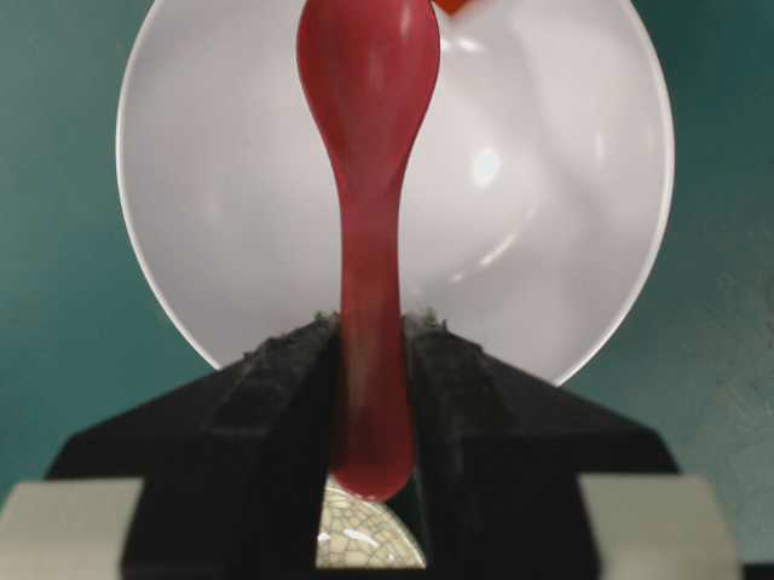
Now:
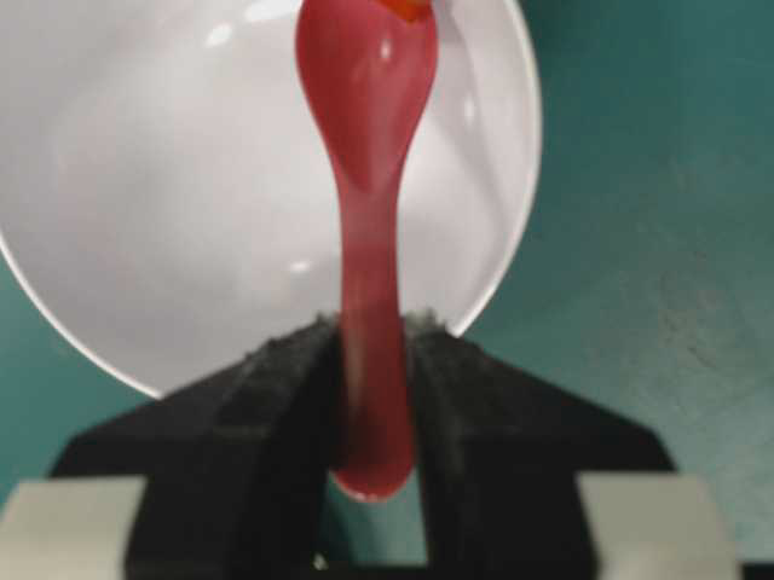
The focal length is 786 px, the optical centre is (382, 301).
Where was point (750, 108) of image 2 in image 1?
out of view
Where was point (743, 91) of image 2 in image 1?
out of view
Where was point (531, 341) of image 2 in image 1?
[628, 363]
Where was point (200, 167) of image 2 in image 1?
[313, 171]
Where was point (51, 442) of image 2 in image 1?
hidden
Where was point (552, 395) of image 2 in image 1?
on the gripper
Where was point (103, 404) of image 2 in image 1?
hidden
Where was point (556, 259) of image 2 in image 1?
[662, 285]
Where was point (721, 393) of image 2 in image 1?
out of view
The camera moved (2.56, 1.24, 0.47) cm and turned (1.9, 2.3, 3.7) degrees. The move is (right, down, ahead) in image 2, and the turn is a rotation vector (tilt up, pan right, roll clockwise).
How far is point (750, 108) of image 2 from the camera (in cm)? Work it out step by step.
In image 1: out of view, so can't triangulate
Estimated depth ≈ 25.5 cm
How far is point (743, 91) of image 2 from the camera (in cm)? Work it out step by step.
In image 1: out of view, so can't triangulate
Estimated depth ≈ 25.4 cm
